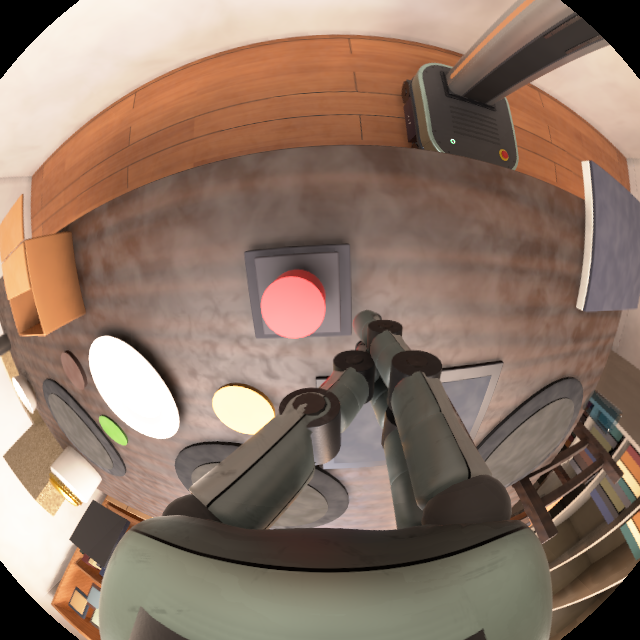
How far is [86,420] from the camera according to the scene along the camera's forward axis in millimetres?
380

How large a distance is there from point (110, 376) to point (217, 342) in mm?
273

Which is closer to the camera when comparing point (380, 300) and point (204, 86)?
point (380, 300)

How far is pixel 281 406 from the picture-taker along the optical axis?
2.90 inches

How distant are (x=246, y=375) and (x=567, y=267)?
520 millimetres

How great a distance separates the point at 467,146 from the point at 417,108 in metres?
0.229

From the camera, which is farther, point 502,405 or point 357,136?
point 357,136

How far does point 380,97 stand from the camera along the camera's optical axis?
2.332 feet

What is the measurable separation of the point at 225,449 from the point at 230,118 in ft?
3.993

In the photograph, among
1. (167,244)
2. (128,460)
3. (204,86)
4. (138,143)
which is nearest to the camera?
(167,244)

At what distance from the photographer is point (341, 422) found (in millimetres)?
77

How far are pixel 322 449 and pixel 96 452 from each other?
2.848ft

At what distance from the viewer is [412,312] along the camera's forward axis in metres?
0.268

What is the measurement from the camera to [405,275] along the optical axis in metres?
0.253

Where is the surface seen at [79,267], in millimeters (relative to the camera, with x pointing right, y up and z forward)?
(-405, 88, 254)

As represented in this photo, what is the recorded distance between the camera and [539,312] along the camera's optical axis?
0.260m

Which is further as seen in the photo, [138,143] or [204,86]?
[138,143]

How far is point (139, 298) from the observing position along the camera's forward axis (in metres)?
0.271

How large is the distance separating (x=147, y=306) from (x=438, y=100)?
101.9cm

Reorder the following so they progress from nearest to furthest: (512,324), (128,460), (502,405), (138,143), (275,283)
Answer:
(275,283)
(512,324)
(502,405)
(128,460)
(138,143)

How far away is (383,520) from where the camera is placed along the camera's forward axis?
1.553 ft

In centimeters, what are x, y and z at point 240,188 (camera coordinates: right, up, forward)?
(-8.6, 14.2, 22.4)

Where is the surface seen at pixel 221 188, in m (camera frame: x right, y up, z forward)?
(-0.108, 0.145, 0.223)
